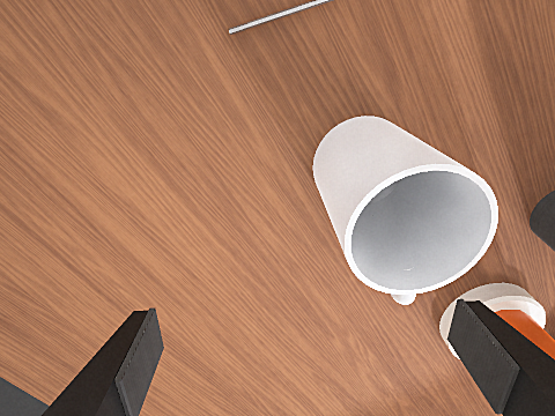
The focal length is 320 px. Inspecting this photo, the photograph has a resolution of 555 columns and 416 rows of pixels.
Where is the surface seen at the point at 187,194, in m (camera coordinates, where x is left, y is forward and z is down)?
(0.069, 0.245, -0.010)

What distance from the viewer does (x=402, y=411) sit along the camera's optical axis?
0.388 metres

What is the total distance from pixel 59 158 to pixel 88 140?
27mm

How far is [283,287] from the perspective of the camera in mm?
291

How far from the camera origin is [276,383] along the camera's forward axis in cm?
35.2

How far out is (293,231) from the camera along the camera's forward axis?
265mm

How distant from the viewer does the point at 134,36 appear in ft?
0.640

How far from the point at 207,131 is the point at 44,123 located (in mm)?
109

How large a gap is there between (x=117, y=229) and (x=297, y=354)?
21.4 centimetres

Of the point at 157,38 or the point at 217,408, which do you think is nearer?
the point at 157,38

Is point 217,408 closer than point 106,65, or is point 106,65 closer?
point 106,65

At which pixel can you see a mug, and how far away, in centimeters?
(408, 214), 21.8 centimeters

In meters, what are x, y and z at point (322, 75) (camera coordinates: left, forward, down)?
(-0.029, 0.211, -0.087)

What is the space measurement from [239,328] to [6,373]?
24.5 centimetres

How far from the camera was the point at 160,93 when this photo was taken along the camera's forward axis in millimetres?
211

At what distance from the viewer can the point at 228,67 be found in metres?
0.206

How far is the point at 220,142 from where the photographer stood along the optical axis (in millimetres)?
228
